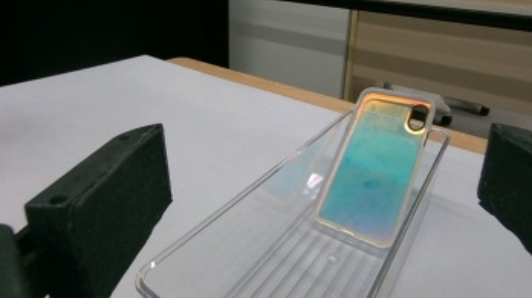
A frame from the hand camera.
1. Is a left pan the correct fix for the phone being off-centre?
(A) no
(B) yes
(A) no
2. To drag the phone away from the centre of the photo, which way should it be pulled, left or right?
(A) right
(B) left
(A) right
